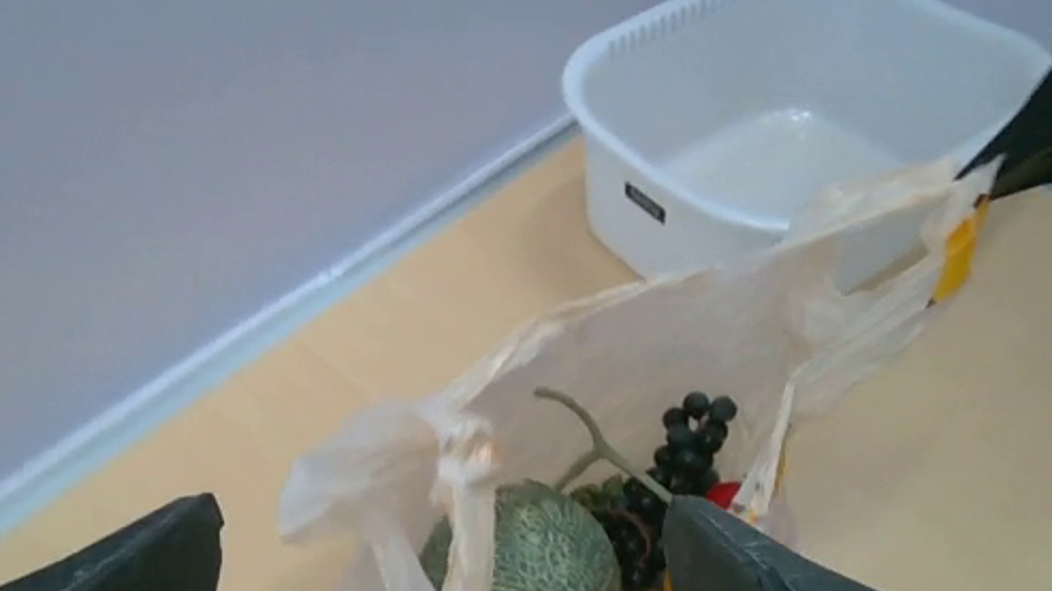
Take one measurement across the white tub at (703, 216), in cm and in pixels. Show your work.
Real size ≈ 34.4 cm
Edge pixels: (587, 179), (966, 15)
Size in pixels = √((966 - 587)² + (179 - 15)²) = 413 px
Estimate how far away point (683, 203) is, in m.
0.580
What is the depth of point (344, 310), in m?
0.717
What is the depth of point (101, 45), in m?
0.498
